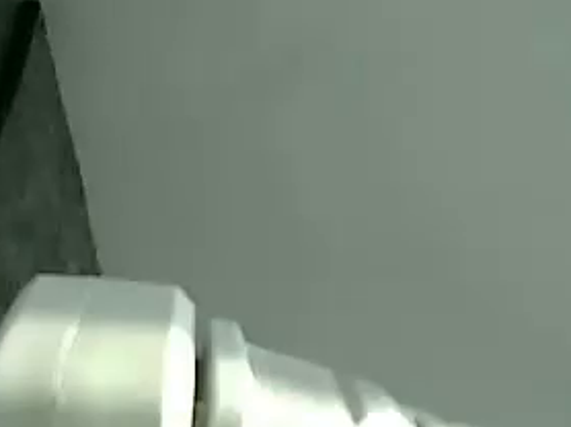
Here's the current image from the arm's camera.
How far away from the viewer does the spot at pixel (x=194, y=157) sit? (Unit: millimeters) 228 mm
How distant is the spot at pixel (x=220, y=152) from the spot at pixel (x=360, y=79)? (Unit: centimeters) 3.9 cm
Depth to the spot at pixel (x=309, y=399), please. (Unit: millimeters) 92 mm
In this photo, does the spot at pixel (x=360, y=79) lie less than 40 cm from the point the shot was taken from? yes
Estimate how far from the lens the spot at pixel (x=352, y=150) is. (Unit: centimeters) 21.8 cm
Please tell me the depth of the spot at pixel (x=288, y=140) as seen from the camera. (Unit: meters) 0.220 m
